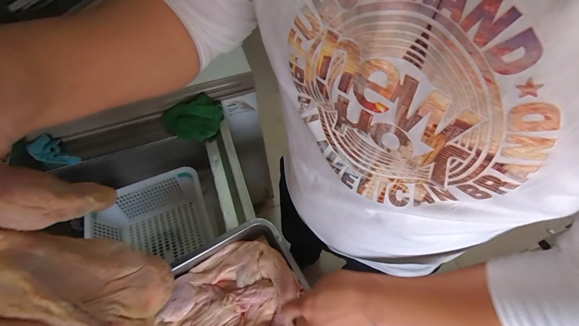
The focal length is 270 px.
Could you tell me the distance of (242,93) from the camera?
2.591 feet

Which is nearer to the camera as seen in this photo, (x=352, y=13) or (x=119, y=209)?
(x=352, y=13)

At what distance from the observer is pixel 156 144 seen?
2.373 ft

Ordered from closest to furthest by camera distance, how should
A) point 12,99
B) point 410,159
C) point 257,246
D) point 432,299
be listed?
1. point 12,99
2. point 410,159
3. point 432,299
4. point 257,246

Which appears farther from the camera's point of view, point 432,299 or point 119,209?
point 119,209

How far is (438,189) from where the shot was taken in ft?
0.731

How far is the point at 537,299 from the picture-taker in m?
0.233

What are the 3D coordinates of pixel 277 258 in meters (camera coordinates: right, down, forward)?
(-0.021, 0.171, 0.486)

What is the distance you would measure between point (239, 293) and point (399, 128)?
15.65 inches

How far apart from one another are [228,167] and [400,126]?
20.62 inches

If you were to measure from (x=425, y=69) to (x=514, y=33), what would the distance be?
0.148 ft

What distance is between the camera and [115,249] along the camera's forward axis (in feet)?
0.819

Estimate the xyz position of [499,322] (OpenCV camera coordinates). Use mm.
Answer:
(190, 144, 246)

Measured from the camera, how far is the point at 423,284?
0.301 meters

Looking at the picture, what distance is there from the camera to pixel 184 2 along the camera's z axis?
0.838 ft

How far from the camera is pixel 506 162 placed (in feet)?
0.534

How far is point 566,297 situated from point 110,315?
356mm

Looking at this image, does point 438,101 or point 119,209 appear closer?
point 438,101

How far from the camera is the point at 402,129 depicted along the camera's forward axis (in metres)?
0.198

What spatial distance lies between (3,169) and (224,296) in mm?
382

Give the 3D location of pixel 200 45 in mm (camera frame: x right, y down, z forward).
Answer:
(-95, -126, 294)

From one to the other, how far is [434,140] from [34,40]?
259mm

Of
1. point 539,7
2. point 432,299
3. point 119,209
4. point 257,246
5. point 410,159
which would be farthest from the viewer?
point 119,209
